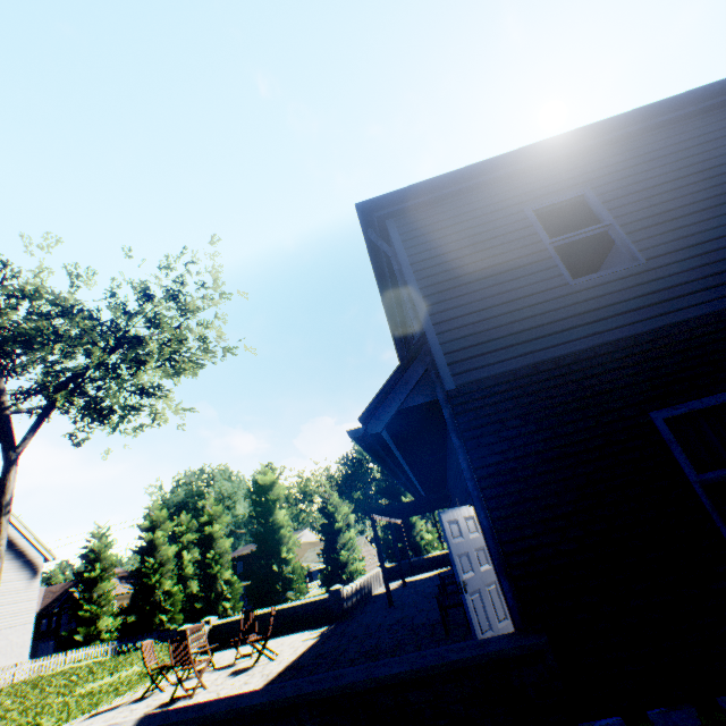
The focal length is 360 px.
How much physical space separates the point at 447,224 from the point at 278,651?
1162cm

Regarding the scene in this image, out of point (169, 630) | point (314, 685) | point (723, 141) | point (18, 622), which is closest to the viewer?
point (314, 685)

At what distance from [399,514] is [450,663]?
15.4m

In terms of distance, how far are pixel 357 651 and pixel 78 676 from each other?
14.9 m

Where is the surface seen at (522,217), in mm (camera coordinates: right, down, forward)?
(2509, -2295, 5715)

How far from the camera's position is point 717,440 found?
427cm

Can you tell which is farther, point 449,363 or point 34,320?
point 34,320

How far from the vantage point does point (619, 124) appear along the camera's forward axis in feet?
18.4

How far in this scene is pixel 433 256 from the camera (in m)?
5.75

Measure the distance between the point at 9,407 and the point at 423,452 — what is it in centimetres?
1868

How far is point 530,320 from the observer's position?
196 inches

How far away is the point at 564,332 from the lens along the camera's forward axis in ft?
15.8

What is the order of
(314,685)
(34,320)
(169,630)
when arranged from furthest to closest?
1. (169,630)
2. (34,320)
3. (314,685)

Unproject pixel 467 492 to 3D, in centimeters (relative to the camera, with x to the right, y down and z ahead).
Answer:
(181, 224, 626)

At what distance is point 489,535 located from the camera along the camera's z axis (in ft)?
13.4

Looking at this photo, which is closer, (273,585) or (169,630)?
(273,585)

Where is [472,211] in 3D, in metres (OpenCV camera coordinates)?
(1.80, -2.49, 5.96)

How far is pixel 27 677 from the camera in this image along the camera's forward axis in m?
19.2

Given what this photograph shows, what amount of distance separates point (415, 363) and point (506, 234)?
2542 mm

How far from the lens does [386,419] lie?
493cm

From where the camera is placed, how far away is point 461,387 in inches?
189

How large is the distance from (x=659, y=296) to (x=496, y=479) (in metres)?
3.26

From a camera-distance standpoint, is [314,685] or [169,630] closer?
[314,685]
